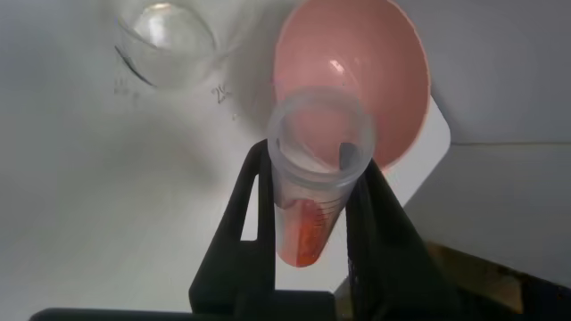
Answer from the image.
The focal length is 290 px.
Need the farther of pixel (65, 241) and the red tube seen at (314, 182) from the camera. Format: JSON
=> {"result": "pixel (65, 241)"}
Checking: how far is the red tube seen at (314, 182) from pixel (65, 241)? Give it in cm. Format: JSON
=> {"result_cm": 22.2}
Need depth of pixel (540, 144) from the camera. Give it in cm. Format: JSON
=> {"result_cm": 31.0}
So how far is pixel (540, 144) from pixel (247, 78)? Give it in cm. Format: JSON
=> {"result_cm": 31.9}
